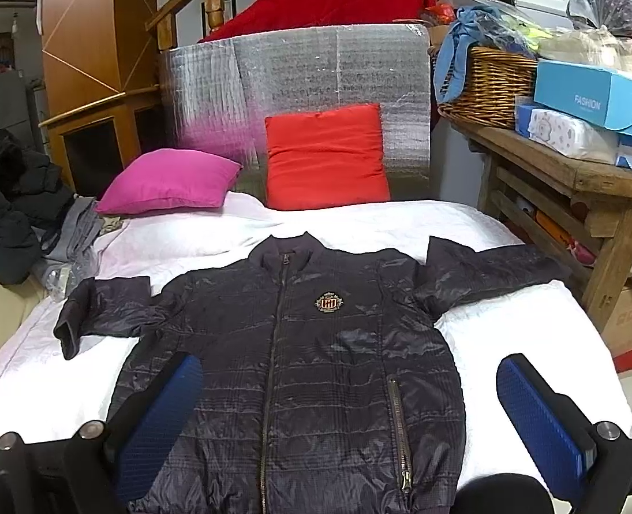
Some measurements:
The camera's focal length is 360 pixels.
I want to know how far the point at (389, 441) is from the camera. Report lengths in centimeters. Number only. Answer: 37.5
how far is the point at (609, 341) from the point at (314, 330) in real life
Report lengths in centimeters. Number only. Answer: 92.8
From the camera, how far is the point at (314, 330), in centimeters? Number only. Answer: 55.6
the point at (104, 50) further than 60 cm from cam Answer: Yes
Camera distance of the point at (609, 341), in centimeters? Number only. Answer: 78.3
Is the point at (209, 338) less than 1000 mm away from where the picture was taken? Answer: Yes
